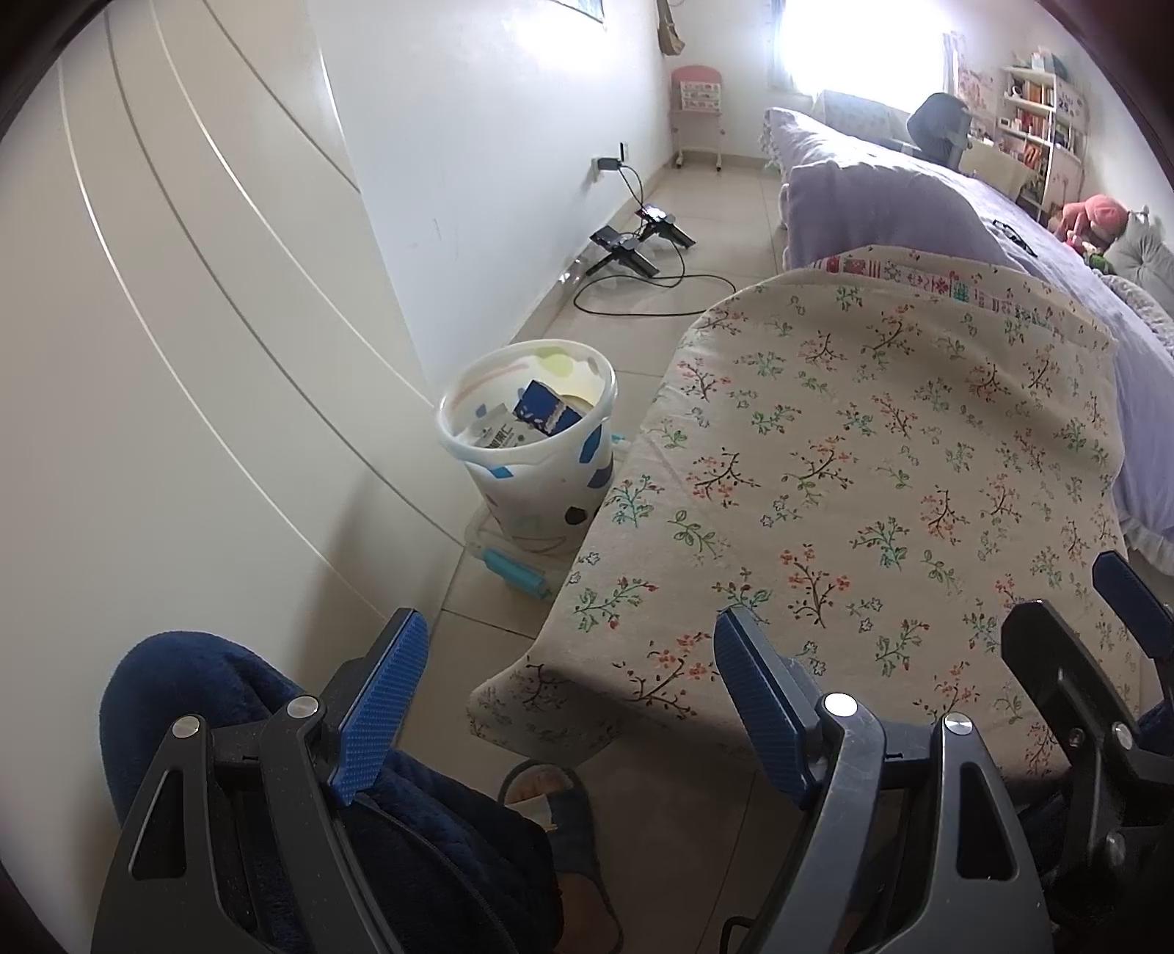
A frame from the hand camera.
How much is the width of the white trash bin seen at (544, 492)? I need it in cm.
17.2
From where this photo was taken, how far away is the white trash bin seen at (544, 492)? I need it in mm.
445
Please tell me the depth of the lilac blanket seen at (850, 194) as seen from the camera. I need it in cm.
33.5
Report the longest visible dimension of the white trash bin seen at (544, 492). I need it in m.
0.244
